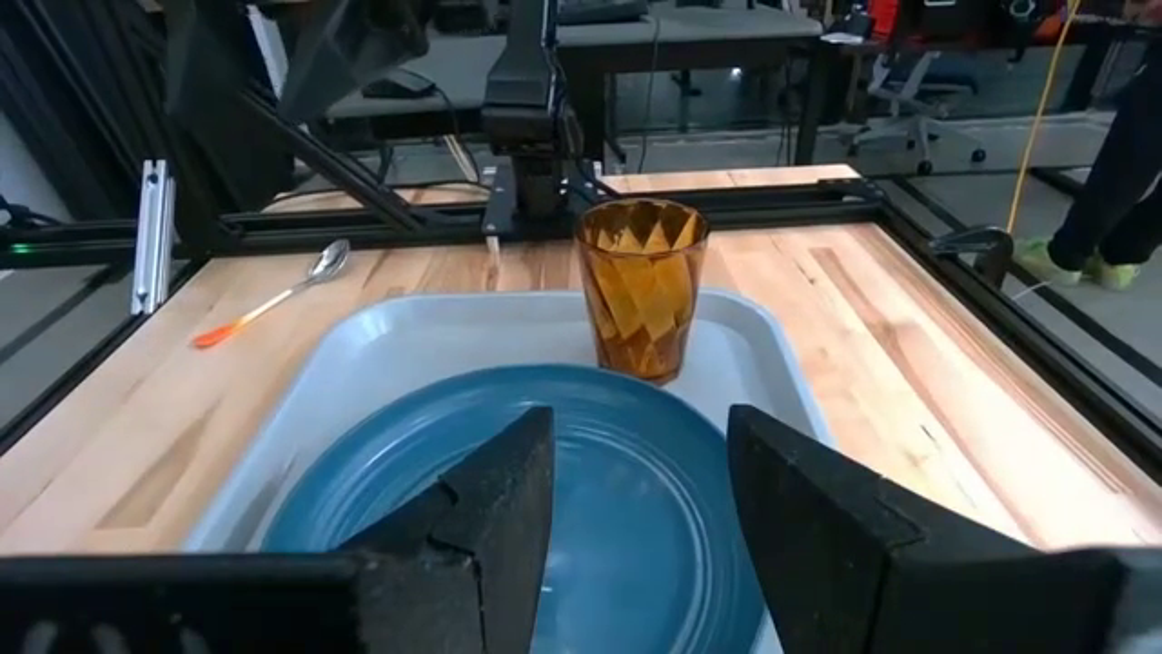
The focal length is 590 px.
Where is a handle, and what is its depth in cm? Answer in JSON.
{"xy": [204, 342], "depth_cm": 48.6}
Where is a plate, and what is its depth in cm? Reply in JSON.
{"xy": [650, 584], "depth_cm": 28.5}
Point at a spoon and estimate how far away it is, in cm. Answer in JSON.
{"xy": [324, 269], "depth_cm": 57.9}
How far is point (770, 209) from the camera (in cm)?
64.6
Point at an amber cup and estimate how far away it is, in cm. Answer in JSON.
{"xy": [640, 235], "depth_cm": 41.6}
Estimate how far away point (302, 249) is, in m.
0.62
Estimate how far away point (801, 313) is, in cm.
49.6
